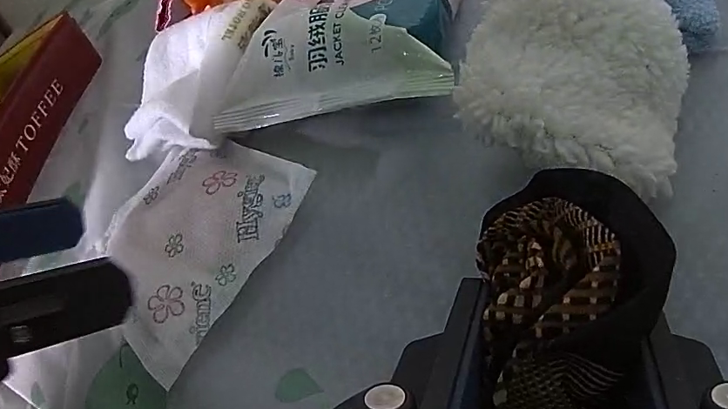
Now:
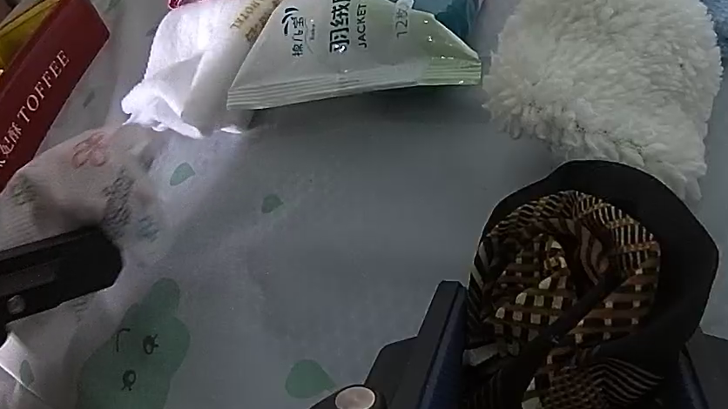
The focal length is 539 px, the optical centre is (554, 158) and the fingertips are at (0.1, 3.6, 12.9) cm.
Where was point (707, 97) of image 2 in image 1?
[675, 96]
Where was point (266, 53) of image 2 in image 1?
[248, 76]
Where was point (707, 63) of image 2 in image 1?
[673, 63]
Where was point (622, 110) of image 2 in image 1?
[590, 115]
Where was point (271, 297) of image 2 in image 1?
[262, 308]
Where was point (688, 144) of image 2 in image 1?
[657, 144]
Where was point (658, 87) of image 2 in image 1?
[626, 89]
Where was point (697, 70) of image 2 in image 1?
[663, 70]
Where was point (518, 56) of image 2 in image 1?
[486, 67]
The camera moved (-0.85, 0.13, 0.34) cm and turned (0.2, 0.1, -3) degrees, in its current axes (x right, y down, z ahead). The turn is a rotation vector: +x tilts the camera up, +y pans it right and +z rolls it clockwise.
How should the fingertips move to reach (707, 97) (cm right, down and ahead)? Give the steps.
Match in image 1: (675, 96)
Lens distortion: too large to triangulate
Depth by eye ≈ 13.9 cm
Right of the camera ≈ 4.1 cm
Down from the camera ≈ -1.6 cm
Offset = (right, down, depth) - fingertips = (4.1, -1.6, 13.9) - (0.1, 3.6, 12.9) = (4.0, -5.2, 1.0) cm
Would closing now pinch that exact spot? no
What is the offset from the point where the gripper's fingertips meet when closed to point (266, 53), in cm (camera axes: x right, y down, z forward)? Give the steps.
Match in image 1: (248, 76)
Lens distortion: too large to triangulate
Depth by eye ≈ 16.8 cm
Right of the camera ≈ -10.2 cm
Down from the camera ≈ -3.7 cm
Offset = (right, down, depth) - fingertips = (-10.2, -3.7, 16.8) - (0.1, 3.6, 12.9) = (-10.3, -7.3, 3.9) cm
Would closing now pinch that exact spot? no
